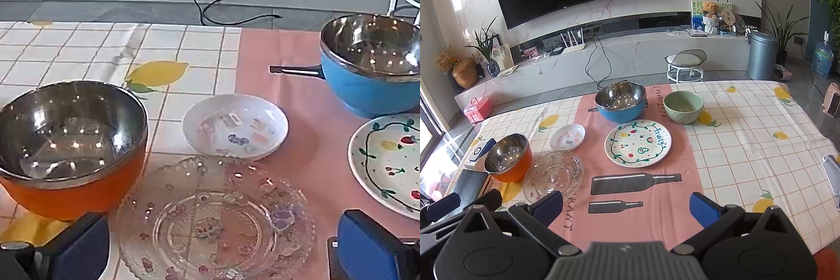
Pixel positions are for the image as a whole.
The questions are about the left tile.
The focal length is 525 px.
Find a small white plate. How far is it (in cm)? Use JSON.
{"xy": [236, 128], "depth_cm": 48.4}
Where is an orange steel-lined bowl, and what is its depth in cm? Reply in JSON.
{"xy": [66, 150], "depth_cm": 39.4}
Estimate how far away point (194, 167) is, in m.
0.441
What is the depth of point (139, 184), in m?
0.418
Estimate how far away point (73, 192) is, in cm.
33.4
